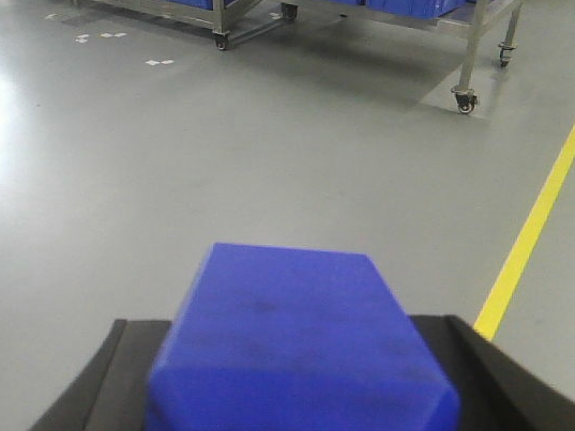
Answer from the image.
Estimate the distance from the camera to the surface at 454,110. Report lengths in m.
2.43 m
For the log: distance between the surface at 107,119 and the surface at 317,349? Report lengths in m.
2.38 m
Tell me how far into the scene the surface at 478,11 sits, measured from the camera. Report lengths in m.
2.20 m
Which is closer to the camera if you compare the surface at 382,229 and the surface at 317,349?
the surface at 317,349
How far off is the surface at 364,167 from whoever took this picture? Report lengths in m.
2.03 m
